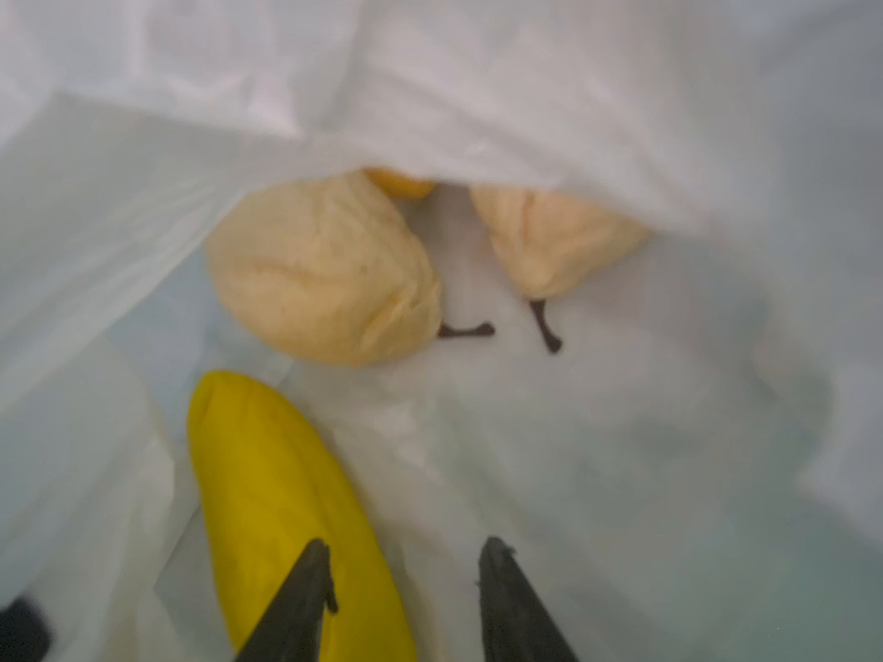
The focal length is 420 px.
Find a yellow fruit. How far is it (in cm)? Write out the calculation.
Position in the image: (278, 498)
Edges: (213, 571), (368, 522)
Size in pixels = √((368 - 213)² + (571 - 522)²) = 163 px
Real size ≈ 5.8 cm
Depth = focal length × real size / size in pixels = 420 × 5.8 / 163 = 14.9 cm
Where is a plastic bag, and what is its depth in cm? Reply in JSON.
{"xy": [771, 67], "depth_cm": 14.5}
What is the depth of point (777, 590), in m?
0.110
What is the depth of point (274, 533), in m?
0.140
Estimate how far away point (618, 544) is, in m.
0.126
